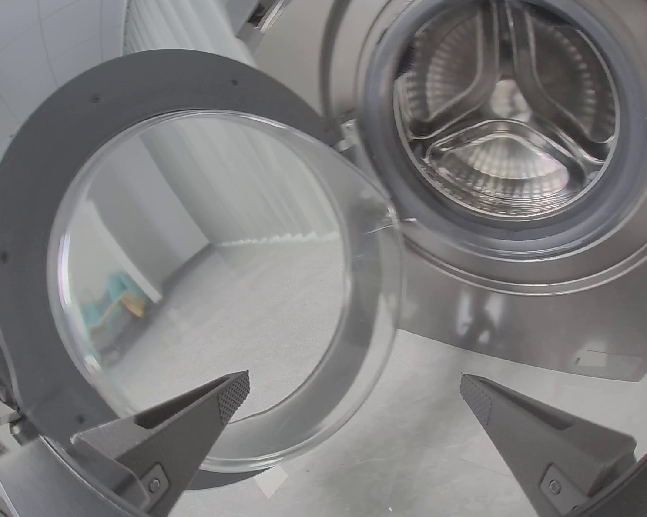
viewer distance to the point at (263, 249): 195.9 cm
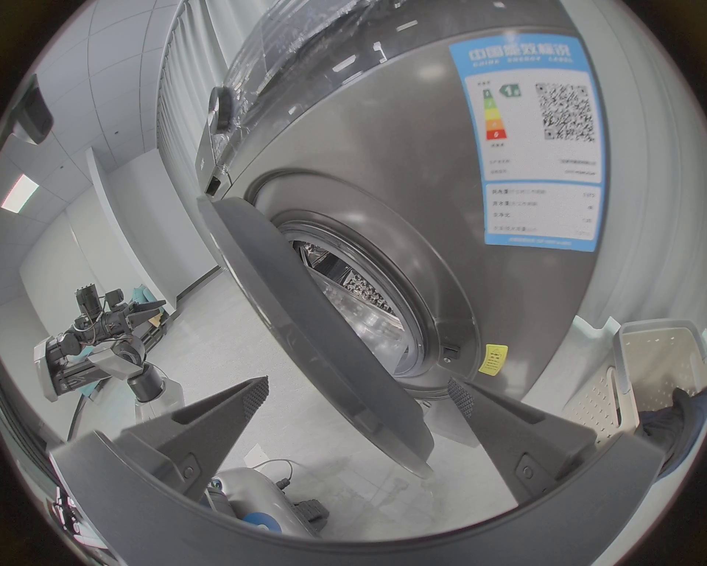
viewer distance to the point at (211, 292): 232.4 cm
